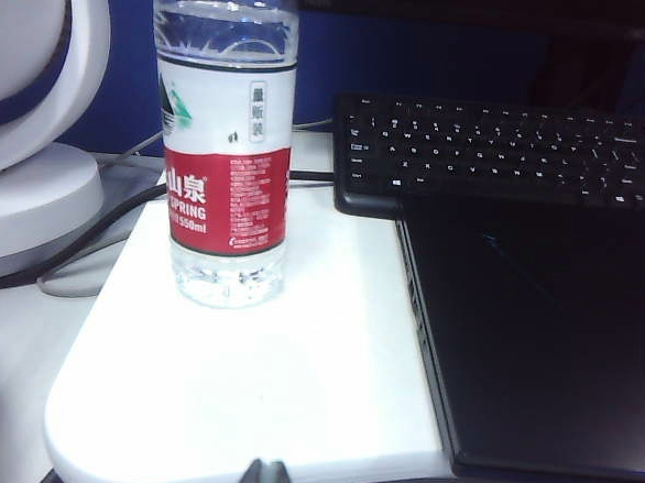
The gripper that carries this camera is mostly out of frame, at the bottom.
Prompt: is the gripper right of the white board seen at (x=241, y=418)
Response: yep

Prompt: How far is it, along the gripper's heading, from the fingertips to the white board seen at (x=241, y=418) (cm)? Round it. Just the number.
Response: 9

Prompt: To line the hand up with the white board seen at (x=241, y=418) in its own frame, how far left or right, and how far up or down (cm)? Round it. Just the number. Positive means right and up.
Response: -2, -8

